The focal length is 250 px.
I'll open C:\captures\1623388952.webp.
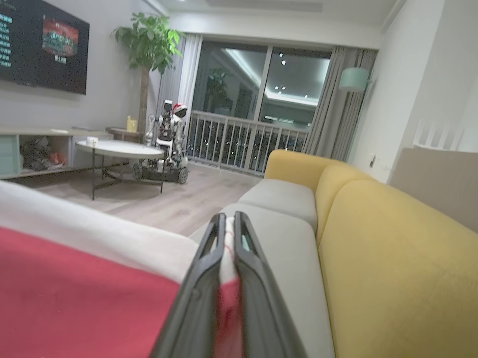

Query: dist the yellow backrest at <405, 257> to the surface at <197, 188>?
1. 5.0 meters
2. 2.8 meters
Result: 2. 2.8 meters
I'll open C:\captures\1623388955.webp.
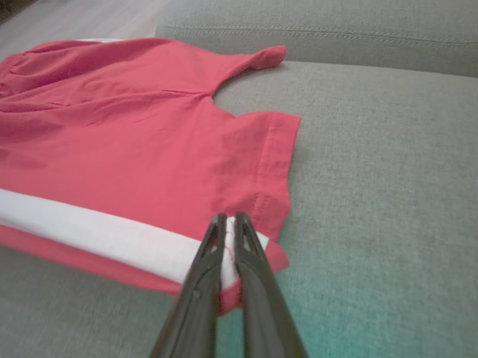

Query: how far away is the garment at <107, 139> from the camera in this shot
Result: 0.2 meters
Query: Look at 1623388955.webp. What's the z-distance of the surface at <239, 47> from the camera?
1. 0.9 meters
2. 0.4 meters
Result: 2. 0.4 meters
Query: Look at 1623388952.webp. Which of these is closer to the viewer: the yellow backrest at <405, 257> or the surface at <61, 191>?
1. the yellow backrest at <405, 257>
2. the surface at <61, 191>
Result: 1. the yellow backrest at <405, 257>
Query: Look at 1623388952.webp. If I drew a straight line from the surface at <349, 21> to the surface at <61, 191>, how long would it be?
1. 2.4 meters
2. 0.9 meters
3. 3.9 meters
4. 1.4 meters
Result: 3. 3.9 meters
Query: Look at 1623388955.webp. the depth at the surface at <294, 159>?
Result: 0.2 meters
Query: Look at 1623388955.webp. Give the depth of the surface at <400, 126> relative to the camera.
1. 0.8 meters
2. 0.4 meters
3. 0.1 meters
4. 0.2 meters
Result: 4. 0.2 meters
